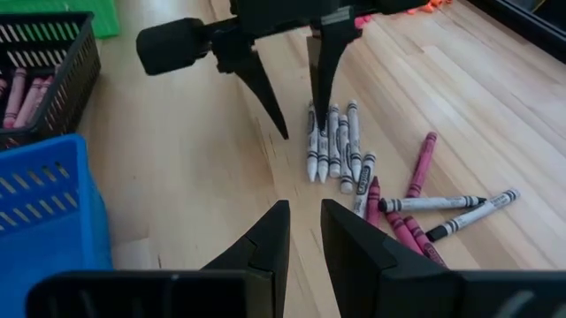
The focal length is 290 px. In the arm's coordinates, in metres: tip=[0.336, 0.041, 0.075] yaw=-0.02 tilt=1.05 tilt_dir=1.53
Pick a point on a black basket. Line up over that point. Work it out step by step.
Black basket: pixel (46, 39)
Going straight down, the gripper lands at: (294, 281)
Offset right in the image ≈ -0.231 m
Offset up in the image ≈ 0.206 m
Image right, in the arm's axes = (cos(yaw), sin(yaw)) = (cos(-0.02), sin(-0.02)) = (1.000, -0.020)
Image up, in the arm's axes = (-sin(yaw), cos(yaw)) = (0.020, 1.000)
Move = offset right · image right + offset up · image up = -0.231 · (1.000, -0.020) + 0.206 · (0.020, 1.000) = (-0.227, 0.211) m
Target = tip + move = (0.336, 0.041) + (-0.227, 0.211) = (0.109, 0.252) m
Distance to move = √((-0.227)² + 0.211²) = 0.310 m
Lined up already (within 0.02 m)? 0.310 ≥ 0.02, so no
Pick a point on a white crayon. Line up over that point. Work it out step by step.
White crayon: pixel (332, 164)
Going straight down, the gripper lands at: (294, 281)
Offset right in the image ≈ 0.033 m
Offset up in the image ≈ 0.087 m
Image right, in the arm's axes = (cos(yaw), sin(yaw)) = (cos(-0.02), sin(-0.02)) = (1.000, -0.020)
Image up, in the arm's axes = (-sin(yaw), cos(yaw)) = (0.020, 1.000)
Move = offset right · image right + offset up · image up = 0.033 · (1.000, -0.020) + 0.087 · (0.020, 1.000) = (0.035, 0.086) m
Target = tip + move = (0.336, 0.041) + (0.035, 0.086) = (0.371, 0.127) m
Distance to move = √(0.035² + 0.086²) = 0.093 m
Lined up already (within 0.02 m)? 0.093 ≥ 0.02, so no
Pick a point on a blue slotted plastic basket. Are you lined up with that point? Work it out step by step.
Blue slotted plastic basket: pixel (54, 222)
Going straight down, the gripper lands at: (294, 281)
Offset right in the image ≈ -0.161 m
Offset up in the image ≈ 0.036 m
Image right, in the arm's axes = (cos(yaw), sin(yaw)) = (cos(-0.02), sin(-0.02)) = (1.000, -0.020)
Image up, in the arm's axes = (-sin(yaw), cos(yaw)) = (0.020, 1.000)
Move = offset right · image right + offset up · image up = -0.161 · (1.000, -0.020) + 0.036 · (0.020, 1.000) = (-0.160, 0.039) m
Target = tip + move = (0.336, 0.041) + (-0.160, 0.039) = (0.176, 0.080) m
Distance to move = √((-0.160)² + 0.039²) = 0.165 m
Lined up (within 0.02 m)? 0.165 ≥ 0.02, so no
